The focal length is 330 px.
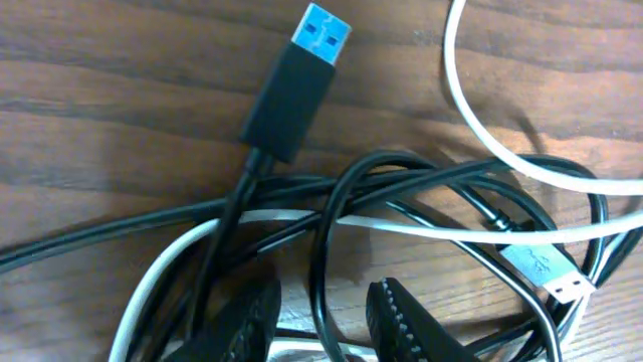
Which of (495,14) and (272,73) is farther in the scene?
(495,14)

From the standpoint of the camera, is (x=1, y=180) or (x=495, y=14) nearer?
(x=1, y=180)

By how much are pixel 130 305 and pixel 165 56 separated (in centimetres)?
6.5

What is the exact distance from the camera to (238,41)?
8.9cm

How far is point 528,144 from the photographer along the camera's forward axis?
12.4cm

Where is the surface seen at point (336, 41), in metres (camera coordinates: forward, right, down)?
(0.088, 0.003, -0.038)

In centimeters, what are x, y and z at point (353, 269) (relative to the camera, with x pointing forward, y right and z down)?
(10.6, 1.0, 2.9)

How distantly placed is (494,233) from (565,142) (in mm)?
54

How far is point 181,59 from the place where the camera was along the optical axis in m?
0.085

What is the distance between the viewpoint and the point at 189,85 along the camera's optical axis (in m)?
0.086

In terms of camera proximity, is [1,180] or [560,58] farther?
[560,58]

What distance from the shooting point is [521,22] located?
117mm

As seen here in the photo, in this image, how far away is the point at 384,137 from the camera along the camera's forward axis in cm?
10.5

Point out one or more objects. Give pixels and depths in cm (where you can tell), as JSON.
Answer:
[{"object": "silver plug", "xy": [552, 274], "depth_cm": 11.5}, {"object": "white cord", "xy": [468, 114]}]

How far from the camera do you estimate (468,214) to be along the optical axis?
117 millimetres

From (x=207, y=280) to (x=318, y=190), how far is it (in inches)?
1.53

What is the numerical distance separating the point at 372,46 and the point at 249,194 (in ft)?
0.192

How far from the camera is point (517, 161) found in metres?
0.106
